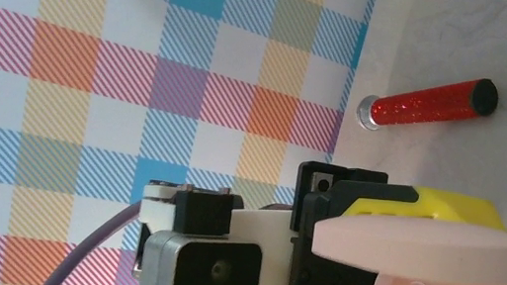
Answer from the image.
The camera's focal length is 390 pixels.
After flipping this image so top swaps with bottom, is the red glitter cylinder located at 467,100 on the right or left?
right

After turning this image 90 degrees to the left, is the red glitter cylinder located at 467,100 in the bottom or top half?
top

